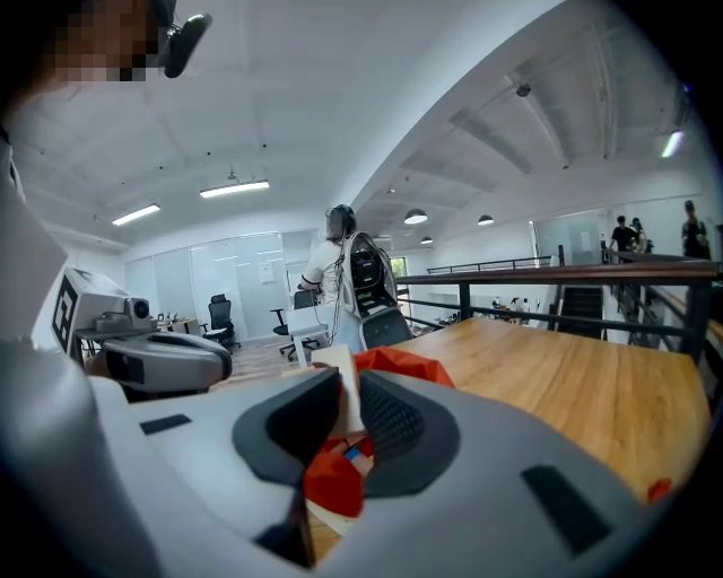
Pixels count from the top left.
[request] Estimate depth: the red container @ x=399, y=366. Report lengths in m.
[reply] 0.20 m
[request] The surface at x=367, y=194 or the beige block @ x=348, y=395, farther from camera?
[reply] the surface at x=367, y=194
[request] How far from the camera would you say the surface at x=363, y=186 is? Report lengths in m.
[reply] 1.88 m
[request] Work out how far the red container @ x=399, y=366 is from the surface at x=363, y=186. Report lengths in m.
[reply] 2.14 m
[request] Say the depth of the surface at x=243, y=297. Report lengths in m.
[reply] 3.47 m
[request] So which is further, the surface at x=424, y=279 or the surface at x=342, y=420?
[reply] the surface at x=424, y=279
